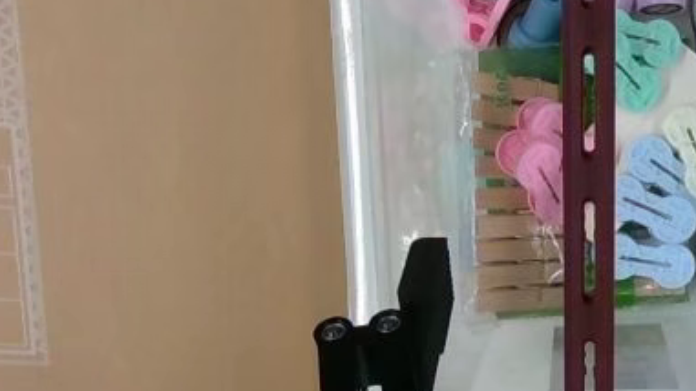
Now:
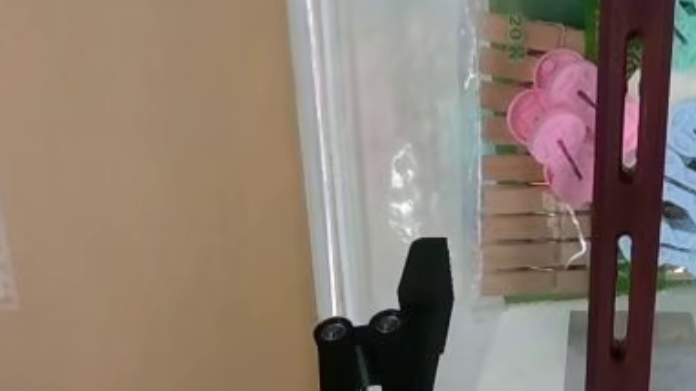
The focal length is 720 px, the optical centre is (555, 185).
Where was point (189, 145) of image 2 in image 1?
[214, 203]
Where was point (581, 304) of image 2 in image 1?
[562, 314]
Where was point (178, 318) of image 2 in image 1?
[196, 366]
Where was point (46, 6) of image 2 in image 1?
[97, 87]
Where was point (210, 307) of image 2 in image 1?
[227, 354]
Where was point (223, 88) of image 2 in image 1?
[248, 152]
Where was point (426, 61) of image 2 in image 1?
[428, 111]
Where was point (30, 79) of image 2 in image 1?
[77, 150]
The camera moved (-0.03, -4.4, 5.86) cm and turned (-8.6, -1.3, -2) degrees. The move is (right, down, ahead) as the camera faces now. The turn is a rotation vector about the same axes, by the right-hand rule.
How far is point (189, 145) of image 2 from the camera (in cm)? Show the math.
Same point in image 1: (214, 203)
Lens distortion: small
Corrected for the turn = (214, 203) rotated by (8.6, 1.3, 2) degrees = (232, 83)
Shift in y = 83 - 145 = -62 px
Pixels from centre = 83 - 185 = -102 px
Depth = (focal length * move down - pixels from centre * move ahead) / shift = (720 * (-4.4) - (-102) * 5.86) / (-62) = (-3168 - (-597.72)) / (-62) = -2570.28 / (-62) = 41.5 cm
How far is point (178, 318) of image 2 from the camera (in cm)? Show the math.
Same point in image 1: (196, 366)
Lens distortion: small
Corrected for the turn = (196, 366) rotated by (8.6, 1.3, 2) degrees = (221, 241)
Shift in y = 241 - 318 = -77 px
Pixels from centre = 241 - 185 = 56 px
Depth = (focal length * move down - pixels from centre * move ahead) / shift = (720 * (-4.4) - 56 * 5.86) / (-77) = (-3168 - 328.16) / (-77) = -3496.16 / (-77) = 45.4 cm
